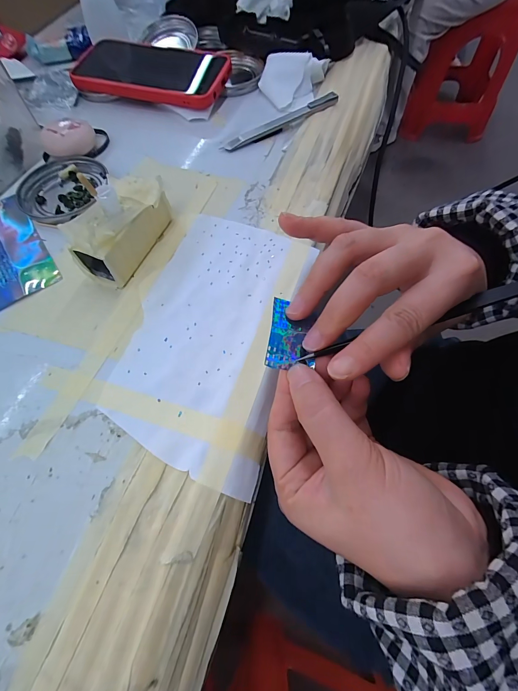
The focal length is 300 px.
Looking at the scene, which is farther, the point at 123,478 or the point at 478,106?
the point at 478,106

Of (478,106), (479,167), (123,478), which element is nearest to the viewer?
(123,478)

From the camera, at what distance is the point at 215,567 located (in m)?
0.154

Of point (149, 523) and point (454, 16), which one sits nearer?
point (149, 523)

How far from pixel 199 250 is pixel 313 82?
10.15 inches

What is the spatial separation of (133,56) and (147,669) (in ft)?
1.803

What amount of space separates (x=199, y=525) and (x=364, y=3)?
556 mm

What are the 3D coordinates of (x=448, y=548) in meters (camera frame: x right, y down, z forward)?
(0.072, 0.078, 0.117)

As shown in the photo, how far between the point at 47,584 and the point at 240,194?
0.293 m

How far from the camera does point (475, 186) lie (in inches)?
65.18

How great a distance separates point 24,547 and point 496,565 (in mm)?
214

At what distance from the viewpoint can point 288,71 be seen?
0.324 m

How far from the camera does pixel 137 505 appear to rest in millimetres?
159

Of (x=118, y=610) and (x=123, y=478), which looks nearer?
(x=118, y=610)

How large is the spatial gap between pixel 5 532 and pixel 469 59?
2476 millimetres

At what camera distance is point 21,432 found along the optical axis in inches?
7.28

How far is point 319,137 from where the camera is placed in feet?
0.956

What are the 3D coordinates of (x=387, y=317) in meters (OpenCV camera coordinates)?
(0.063, -0.014, 0.149)

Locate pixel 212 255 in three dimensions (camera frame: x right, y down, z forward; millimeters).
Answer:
(-37, -71, 240)

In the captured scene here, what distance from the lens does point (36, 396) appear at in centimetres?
19.4

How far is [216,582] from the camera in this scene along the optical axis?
154 millimetres

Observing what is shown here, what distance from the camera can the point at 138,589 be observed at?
0.142m

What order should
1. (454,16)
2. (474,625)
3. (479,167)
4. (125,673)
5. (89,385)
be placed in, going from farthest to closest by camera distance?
(479,167)
(454,16)
(89,385)
(125,673)
(474,625)
